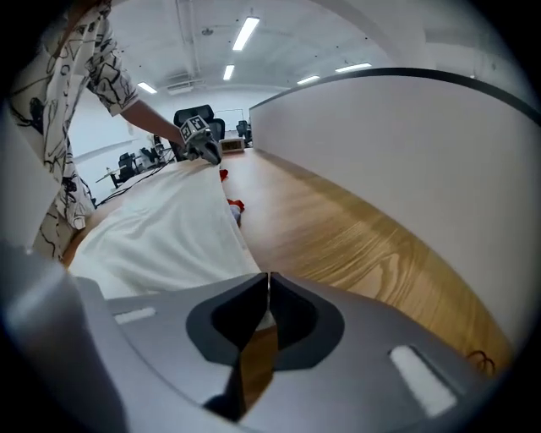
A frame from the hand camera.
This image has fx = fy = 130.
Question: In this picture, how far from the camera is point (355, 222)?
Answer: 7.0 inches.

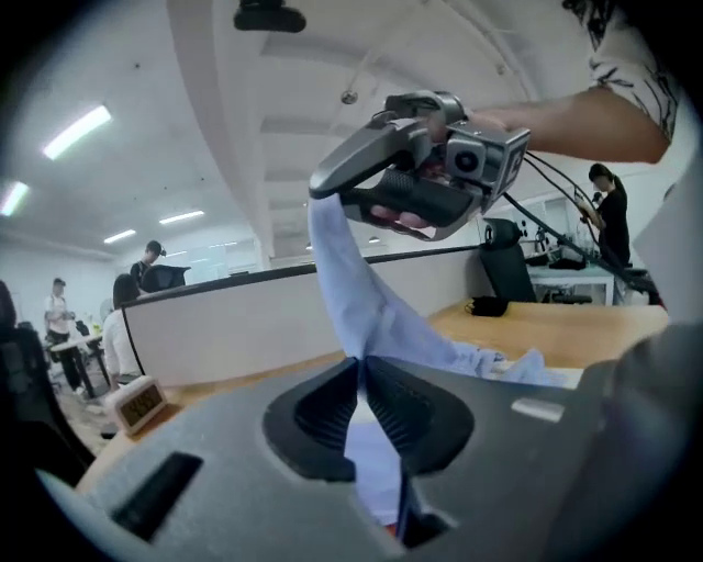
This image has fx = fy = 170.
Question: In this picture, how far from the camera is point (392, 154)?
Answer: 3.9 inches.

